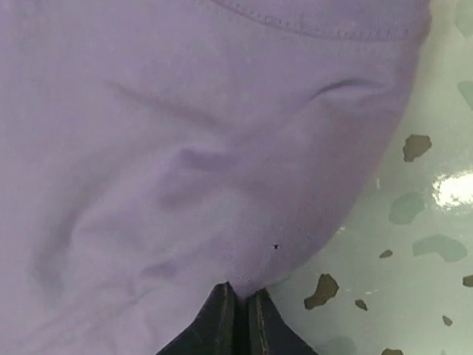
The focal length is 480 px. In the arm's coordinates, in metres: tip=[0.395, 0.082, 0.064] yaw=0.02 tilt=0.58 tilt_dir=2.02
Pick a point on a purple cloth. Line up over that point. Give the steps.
Purple cloth: at (100, 130)
Where the gripper would land: (274, 243)
Offset right in the picture ≈ -0.069 m
Offset up in the picture ≈ 0.043 m
Picture right, in the arm's axes = (cos(yaw), sin(yaw)) = (cos(0.02), sin(0.02)) = (1.000, 0.020)
Picture up, in the arm's axes = (-sin(yaw), cos(yaw)) = (-0.020, 1.000)
Move = offset right · picture right + offset up · picture up = -0.069 · (1.000, 0.020) + 0.043 · (-0.020, 1.000) = (-0.070, 0.042) m
Target = tip + move = (0.395, 0.082) + (-0.070, 0.042) = (0.325, 0.124) m
Length of the move = √((-0.070)² + 0.042²) = 0.082 m
Lined up to begin with (within 0.02 m)? 0.082 ≥ 0.02, so no
